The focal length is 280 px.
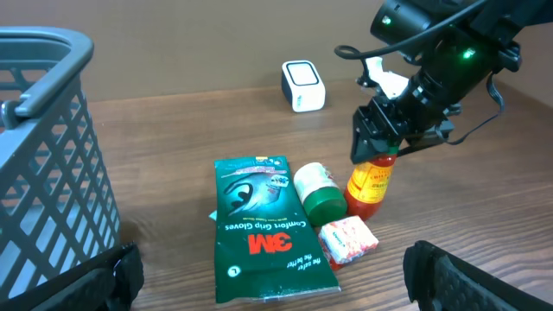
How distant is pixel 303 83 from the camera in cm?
69.4

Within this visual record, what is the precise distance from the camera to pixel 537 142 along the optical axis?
26.24 inches

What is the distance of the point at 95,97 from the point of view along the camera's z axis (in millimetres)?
697

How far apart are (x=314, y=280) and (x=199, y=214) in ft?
0.73

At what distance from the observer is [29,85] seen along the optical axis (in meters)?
0.31

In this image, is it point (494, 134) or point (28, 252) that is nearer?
point (28, 252)

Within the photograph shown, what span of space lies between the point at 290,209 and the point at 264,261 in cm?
10.0

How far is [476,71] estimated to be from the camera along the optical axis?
272 mm

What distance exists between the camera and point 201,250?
0.41m

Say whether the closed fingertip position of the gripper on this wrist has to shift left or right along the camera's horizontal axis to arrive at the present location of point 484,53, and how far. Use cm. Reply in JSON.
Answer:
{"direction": "right", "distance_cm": 19.5}

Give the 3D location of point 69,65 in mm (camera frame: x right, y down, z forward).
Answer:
(-170, -75, 226)

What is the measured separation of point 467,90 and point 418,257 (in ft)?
0.89

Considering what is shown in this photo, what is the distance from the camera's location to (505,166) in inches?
23.42

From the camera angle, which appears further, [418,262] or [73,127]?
[73,127]

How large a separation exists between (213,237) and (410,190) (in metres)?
0.37

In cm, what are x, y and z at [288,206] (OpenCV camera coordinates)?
(1.6, 7.6, 42.6)

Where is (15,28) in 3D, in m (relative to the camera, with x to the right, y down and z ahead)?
(-0.264, -0.129, 0.280)

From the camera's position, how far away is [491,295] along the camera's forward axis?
0.06 m

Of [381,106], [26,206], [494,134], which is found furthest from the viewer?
[494,134]

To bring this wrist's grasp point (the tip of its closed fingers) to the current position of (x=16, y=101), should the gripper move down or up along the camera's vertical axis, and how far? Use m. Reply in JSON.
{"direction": "up", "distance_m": 0.069}

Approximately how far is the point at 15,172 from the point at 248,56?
2.111 feet

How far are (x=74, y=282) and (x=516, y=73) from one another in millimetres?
1211

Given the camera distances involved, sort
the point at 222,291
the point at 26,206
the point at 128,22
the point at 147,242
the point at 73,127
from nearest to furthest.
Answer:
the point at 26,206, the point at 73,127, the point at 222,291, the point at 147,242, the point at 128,22

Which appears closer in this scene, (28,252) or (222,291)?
(28,252)

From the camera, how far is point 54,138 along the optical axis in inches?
8.53

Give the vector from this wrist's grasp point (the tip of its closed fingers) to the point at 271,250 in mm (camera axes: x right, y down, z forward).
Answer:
(-7, 85, 261)

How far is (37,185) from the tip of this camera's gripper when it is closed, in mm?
198
